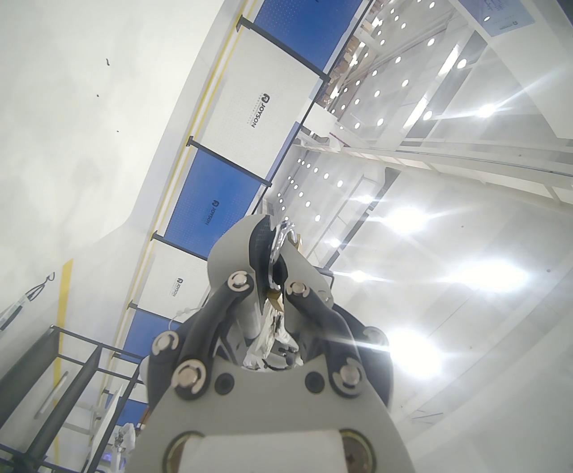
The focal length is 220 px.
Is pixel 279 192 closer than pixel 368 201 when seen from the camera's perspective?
No

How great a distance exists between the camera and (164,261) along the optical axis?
3447mm

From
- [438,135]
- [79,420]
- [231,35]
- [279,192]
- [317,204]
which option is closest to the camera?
[231,35]

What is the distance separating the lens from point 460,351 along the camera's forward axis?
4.074 metres

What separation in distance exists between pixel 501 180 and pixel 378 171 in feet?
8.025

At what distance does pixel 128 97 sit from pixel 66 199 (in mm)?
160

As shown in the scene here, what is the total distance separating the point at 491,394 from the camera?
3.724 metres

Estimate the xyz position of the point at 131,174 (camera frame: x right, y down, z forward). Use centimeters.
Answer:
(-28.7, -12.2, 41.1)

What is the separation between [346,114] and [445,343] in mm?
6192

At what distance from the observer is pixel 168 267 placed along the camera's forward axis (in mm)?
3515

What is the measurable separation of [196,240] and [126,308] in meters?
1.734

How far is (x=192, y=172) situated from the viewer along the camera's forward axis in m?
2.879

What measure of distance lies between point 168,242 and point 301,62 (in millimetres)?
3030

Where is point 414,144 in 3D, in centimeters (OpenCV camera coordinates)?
(300.4, -203.9, 458.6)

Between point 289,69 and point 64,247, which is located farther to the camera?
point 289,69

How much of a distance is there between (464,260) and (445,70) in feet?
12.366

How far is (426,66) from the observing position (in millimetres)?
4320

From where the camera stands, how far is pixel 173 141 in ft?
7.940

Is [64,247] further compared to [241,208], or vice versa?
[241,208]

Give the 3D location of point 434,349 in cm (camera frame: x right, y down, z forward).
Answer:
(334.6, 240.5, 439.6)

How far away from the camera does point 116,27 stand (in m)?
0.193

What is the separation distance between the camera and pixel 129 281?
3111 mm

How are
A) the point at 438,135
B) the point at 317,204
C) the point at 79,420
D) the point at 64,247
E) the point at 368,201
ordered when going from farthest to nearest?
the point at 317,204
the point at 368,201
the point at 438,135
the point at 79,420
the point at 64,247
